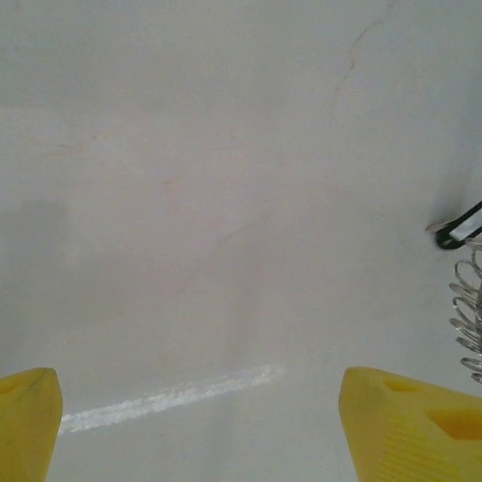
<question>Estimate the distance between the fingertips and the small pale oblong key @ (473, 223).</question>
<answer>Around 26.8 cm</answer>
